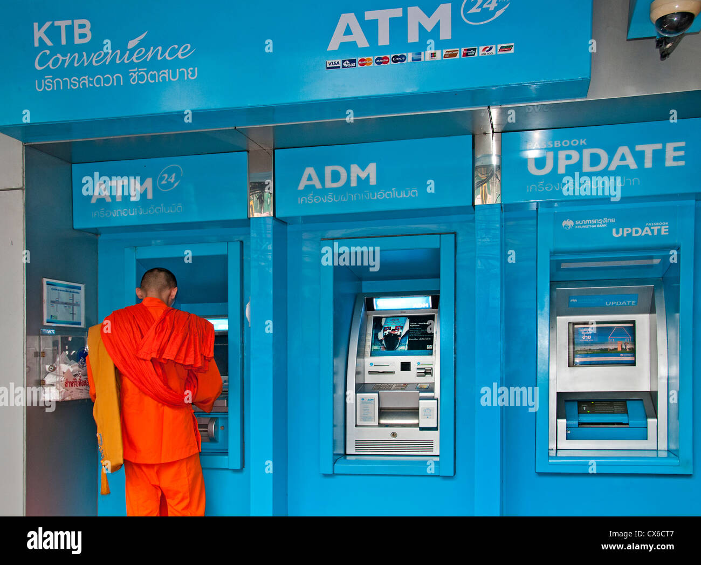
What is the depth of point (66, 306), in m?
3.926
